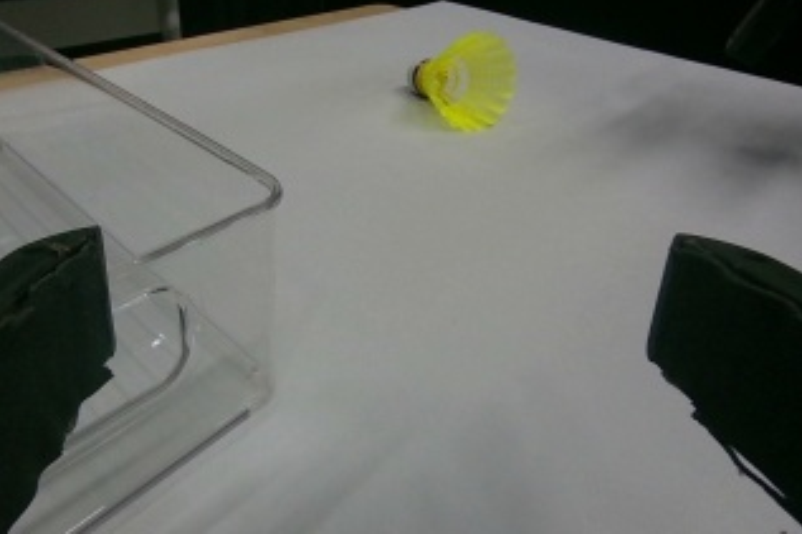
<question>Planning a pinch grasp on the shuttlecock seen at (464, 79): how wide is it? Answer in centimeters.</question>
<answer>6.3 cm.</answer>
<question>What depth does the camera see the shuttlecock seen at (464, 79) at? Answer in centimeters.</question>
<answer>38.4 cm.</answer>
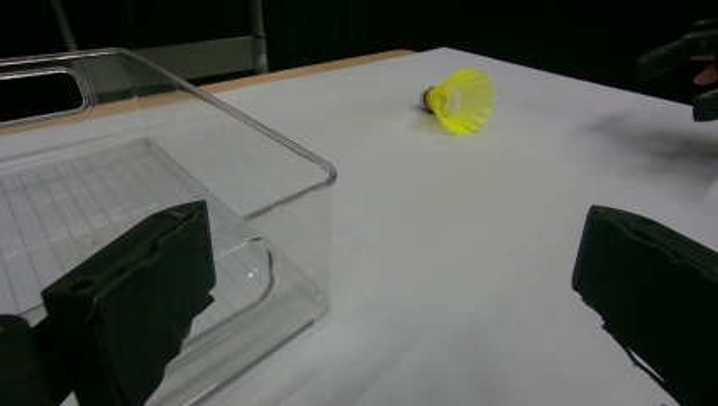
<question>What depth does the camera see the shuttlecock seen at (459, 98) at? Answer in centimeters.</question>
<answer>38.1 cm.</answer>
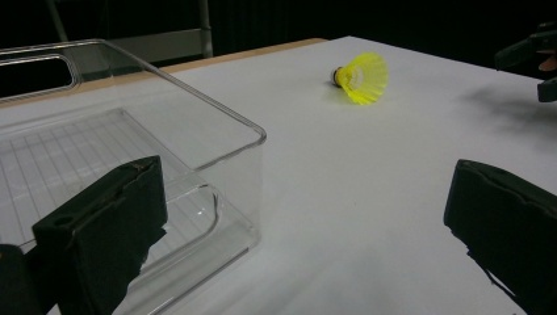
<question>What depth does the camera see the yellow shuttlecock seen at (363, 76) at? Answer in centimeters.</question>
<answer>37.9 cm.</answer>
